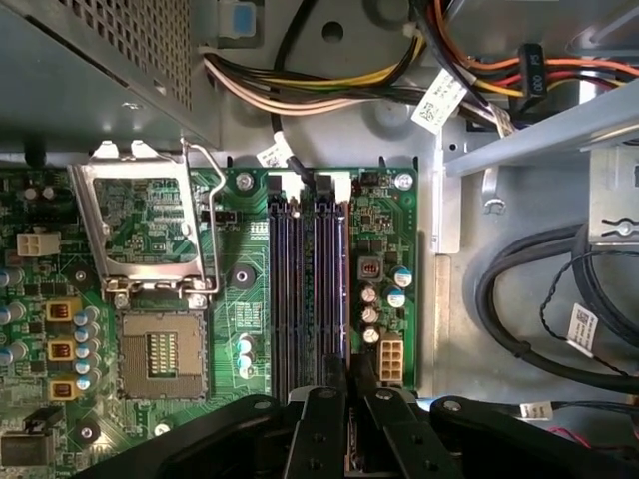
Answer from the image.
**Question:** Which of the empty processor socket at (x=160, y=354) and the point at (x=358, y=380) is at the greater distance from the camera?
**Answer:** empty processor socket at (x=160, y=354)

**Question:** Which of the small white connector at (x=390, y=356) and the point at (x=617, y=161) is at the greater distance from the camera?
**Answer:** small white connector at (x=390, y=356)

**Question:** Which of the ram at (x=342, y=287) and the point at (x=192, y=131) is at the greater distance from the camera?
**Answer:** ram at (x=342, y=287)

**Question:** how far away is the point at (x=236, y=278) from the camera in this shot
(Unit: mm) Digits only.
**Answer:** 181

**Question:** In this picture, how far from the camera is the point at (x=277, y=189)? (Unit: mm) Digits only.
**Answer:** 164

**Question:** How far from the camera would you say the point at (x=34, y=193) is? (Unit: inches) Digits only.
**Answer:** 6.5

